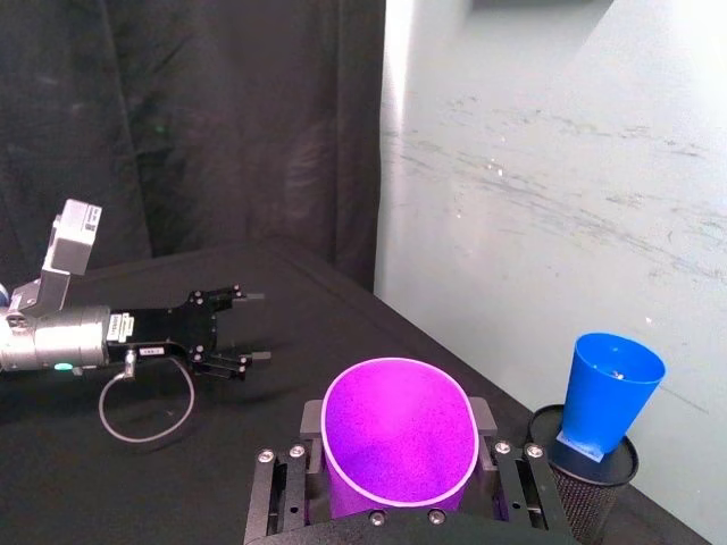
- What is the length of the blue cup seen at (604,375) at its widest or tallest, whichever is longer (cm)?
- ~9.9 centimetres
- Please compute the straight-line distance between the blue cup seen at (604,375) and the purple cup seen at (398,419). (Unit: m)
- ~0.221 metres
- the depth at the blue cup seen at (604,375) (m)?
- ~0.319 metres
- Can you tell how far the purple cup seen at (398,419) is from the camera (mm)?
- ~169 millimetres
